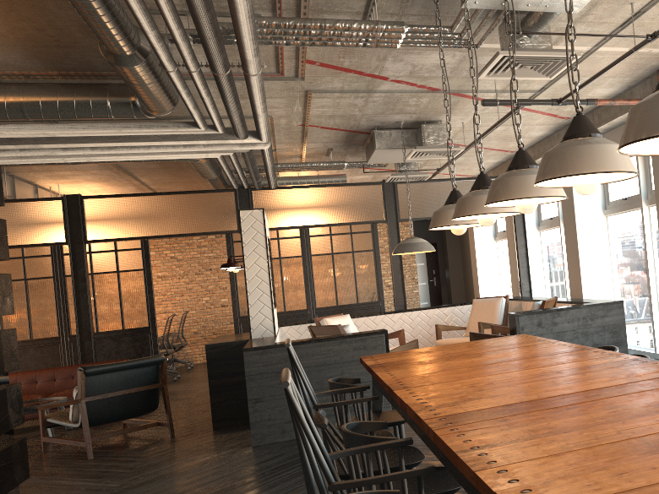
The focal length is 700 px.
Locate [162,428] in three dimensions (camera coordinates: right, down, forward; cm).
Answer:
(-157, 184, 811)

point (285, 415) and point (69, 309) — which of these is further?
point (69, 309)

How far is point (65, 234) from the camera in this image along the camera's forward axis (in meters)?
10.6

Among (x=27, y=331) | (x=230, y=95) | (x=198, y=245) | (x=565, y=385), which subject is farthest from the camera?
(x=198, y=245)

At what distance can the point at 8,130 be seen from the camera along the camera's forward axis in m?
6.72

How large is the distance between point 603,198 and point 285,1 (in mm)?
5690

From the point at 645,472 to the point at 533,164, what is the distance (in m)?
1.68

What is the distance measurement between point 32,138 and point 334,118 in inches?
106

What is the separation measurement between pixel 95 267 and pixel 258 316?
4.71 metres

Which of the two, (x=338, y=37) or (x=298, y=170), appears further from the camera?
(x=298, y=170)

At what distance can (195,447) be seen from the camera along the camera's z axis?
679cm

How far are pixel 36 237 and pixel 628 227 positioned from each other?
744cm

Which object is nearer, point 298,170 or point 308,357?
point 308,357

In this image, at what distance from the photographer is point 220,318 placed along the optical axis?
1536 cm

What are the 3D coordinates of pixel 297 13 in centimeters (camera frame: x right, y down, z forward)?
(-19, -155, 506)

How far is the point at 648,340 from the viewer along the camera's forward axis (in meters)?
8.02

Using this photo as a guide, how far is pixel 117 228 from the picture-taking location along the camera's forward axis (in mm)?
10652

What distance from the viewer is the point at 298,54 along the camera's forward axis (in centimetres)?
593

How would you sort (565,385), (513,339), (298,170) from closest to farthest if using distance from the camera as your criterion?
1. (565,385)
2. (513,339)
3. (298,170)

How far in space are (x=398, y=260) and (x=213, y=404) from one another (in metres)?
4.01

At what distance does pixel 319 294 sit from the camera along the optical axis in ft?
38.6

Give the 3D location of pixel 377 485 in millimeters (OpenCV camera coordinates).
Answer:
(186, 954, 2904)

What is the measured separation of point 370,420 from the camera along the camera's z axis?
3.61m
